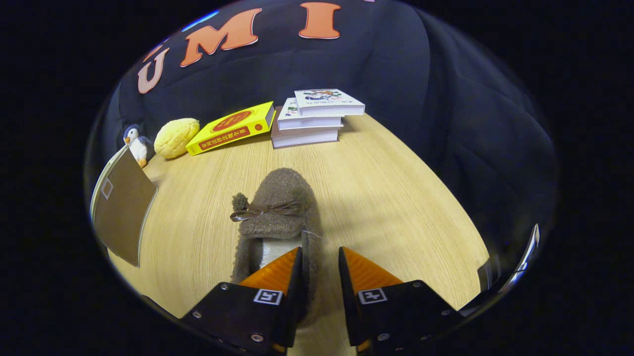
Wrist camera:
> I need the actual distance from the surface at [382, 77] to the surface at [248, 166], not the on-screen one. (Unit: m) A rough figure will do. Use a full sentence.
The vector from the surface at [382, 77] to the surface at [248, 166] has a length of 0.67m.
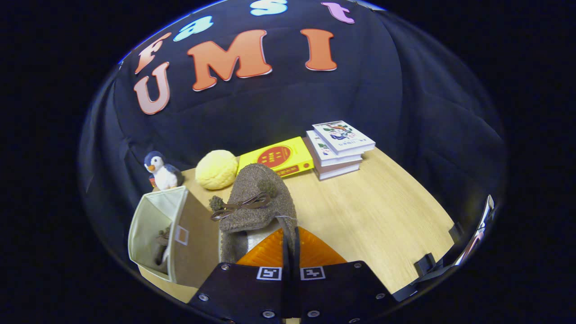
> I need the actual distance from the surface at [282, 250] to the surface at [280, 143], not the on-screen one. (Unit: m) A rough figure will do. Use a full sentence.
The vector from the surface at [282, 250] to the surface at [280, 143] has a length of 0.51m.
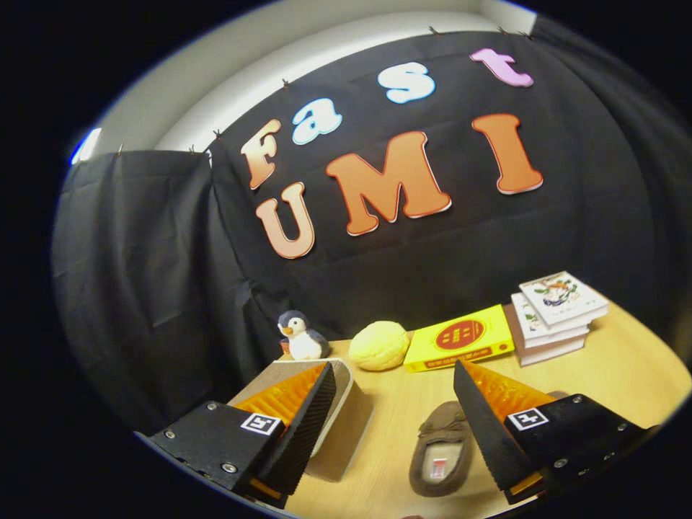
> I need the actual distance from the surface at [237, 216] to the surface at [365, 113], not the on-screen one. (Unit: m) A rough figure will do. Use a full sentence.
The vector from the surface at [237, 216] to the surface at [365, 113] has a length of 0.79m.
